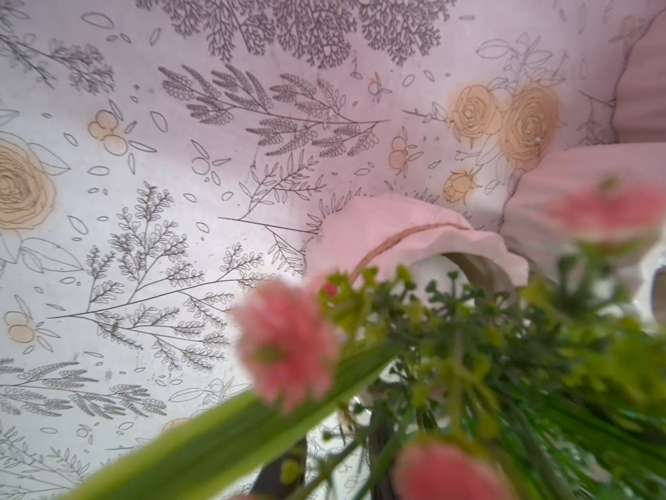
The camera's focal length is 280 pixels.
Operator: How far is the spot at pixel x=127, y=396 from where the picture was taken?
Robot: Around 17.0 cm
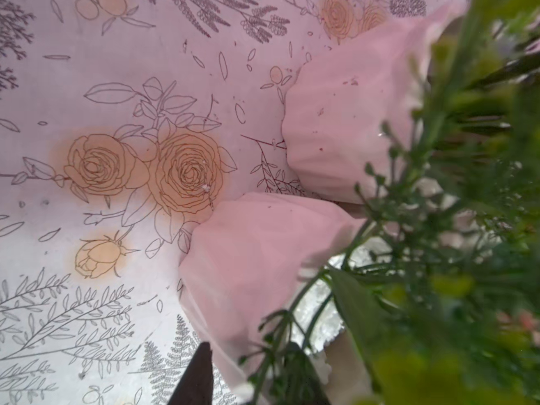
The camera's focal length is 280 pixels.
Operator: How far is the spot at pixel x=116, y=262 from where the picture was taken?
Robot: Around 12.7 cm
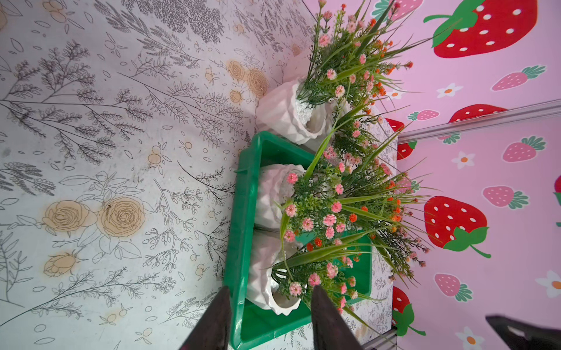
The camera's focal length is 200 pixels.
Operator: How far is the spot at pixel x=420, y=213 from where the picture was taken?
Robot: Around 75.7 cm
